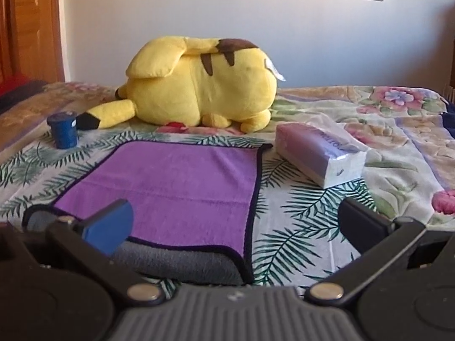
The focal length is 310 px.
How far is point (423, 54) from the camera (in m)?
1.54
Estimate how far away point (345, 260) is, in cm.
31.8
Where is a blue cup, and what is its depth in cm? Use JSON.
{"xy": [61, 123], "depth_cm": 55.8}
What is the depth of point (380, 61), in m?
1.61
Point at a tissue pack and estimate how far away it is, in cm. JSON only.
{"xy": [327, 154], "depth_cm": 45.2}
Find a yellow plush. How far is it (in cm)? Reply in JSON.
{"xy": [213, 83], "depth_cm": 73.3}
